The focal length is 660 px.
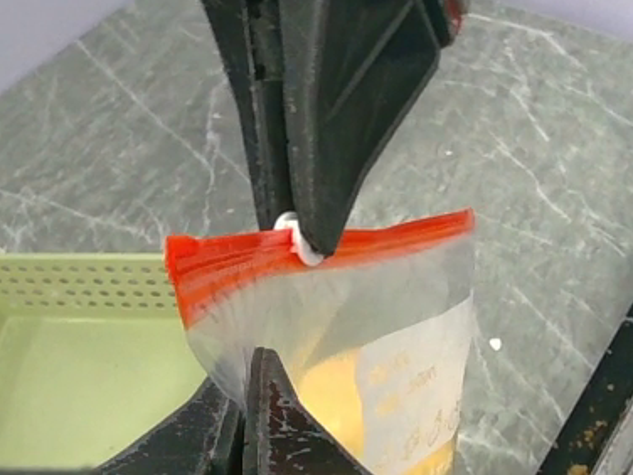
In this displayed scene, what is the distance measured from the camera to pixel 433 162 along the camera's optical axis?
0.661 meters

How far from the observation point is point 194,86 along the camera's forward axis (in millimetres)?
759

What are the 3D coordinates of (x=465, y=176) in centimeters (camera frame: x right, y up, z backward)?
(14.3, 5.8, -64.7)

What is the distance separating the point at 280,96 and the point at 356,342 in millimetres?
75

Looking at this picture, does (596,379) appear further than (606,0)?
No

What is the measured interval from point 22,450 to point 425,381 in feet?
1.296

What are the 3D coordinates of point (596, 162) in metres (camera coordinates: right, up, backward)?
(0.268, 0.071, -0.650)

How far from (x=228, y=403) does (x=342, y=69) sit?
0.109 metres

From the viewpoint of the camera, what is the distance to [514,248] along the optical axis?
1.933 feet

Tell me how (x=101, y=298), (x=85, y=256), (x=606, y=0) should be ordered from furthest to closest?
(x=606, y=0) > (x=101, y=298) > (x=85, y=256)

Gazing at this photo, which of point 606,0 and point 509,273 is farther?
point 606,0

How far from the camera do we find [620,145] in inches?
26.06

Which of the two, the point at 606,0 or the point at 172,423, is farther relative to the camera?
the point at 606,0

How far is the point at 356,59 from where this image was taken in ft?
0.627

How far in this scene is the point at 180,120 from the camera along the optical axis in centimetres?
72.5

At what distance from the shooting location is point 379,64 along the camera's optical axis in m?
0.204

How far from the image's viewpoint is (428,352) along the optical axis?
0.219m

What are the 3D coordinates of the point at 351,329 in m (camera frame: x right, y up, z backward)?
(0.010, -0.027, -0.194)

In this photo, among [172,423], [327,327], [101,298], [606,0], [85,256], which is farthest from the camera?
[606,0]

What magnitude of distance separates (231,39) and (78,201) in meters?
0.517

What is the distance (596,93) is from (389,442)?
0.609m

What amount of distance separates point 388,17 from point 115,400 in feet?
1.356

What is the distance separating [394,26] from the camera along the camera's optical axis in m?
0.198
